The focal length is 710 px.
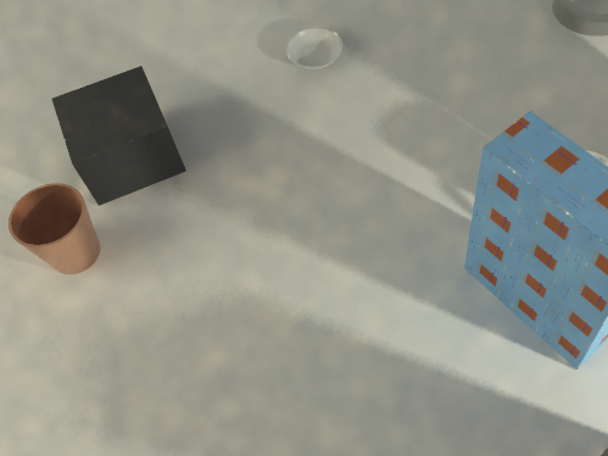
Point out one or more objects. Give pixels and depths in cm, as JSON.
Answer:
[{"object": "cup", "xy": [53, 222], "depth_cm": 83.6}]

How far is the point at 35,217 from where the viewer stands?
2.677ft

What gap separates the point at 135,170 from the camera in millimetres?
857

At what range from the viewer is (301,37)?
98.3 centimetres

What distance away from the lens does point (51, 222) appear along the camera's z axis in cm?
83.5

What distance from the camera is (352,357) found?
0.740m

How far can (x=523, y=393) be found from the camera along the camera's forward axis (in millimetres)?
700

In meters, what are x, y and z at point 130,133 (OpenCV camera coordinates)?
(-0.196, -0.108, 0.823)

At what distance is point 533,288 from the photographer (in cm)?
67.7

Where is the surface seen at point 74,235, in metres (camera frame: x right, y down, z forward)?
(-0.241, 0.008, 0.771)

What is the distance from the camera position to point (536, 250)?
2.061ft
